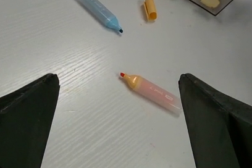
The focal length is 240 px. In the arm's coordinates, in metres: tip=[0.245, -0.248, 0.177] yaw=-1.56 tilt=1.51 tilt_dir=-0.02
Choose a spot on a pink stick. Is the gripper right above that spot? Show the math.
Pink stick: pixel (150, 90)
Going straight down, the gripper lands at: (70, 144)
Error right in the picture: about 0.101 m
Error up in the picture: about 0.079 m
Picture right, in the arm's axes = (cos(yaw), sin(yaw)) = (cos(-1.56), sin(-1.56)) = (0.011, -1.000)
Picture up, in the arm's axes = (-sin(yaw), cos(yaw)) = (1.000, 0.011)
Move = error right * picture right + error up * picture up = 0.101 * (0.011, -1.000) + 0.079 * (1.000, 0.011) = (0.080, -0.100) m
Target = tip + move = (0.245, -0.248) + (0.080, -0.100) = (0.325, -0.348) m
Length of the move = sqrt(0.080^2 + (-0.100)^2) = 0.128 m
Lined up (within 0.02 m)? 0.128 >= 0.02, so no
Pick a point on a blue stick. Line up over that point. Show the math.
Blue stick: pixel (98, 10)
Going straight down, the gripper lands at: (70, 144)
Error right in the picture: about 0.014 m
Error up in the picture: about 0.198 m
Picture right, in the arm's axes = (cos(yaw), sin(yaw)) = (cos(-1.56), sin(-1.56)) = (0.011, -1.000)
Picture up, in the arm's axes = (-sin(yaw), cos(yaw)) = (1.000, 0.011)
Move = error right * picture right + error up * picture up = 0.014 * (0.011, -1.000) + 0.198 * (1.000, 0.011) = (0.198, -0.012) m
Target = tip + move = (0.245, -0.248) + (0.198, -0.012) = (0.443, -0.260) m
Length of the move = sqrt(0.198^2 + (-0.012)^2) = 0.198 m
Already lined up (within 0.02 m)? 0.198 >= 0.02, so no
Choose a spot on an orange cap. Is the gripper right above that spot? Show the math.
Orange cap: pixel (149, 7)
Going straight down, the gripper lands at: (70, 144)
Error right in the picture: about 0.102 m
Error up in the picture: about 0.231 m
Picture right, in the arm's axes = (cos(yaw), sin(yaw)) = (cos(-1.56), sin(-1.56)) = (0.011, -1.000)
Picture up, in the arm's axes = (-sin(yaw), cos(yaw)) = (1.000, 0.011)
Move = error right * picture right + error up * picture up = 0.102 * (0.011, -1.000) + 0.231 * (1.000, 0.011) = (0.232, -0.099) m
Target = tip + move = (0.245, -0.248) + (0.232, -0.099) = (0.477, -0.347) m
Length of the move = sqrt(0.232^2 + (-0.099)^2) = 0.252 m
Lined up (within 0.02 m)? 0.252 >= 0.02, so no
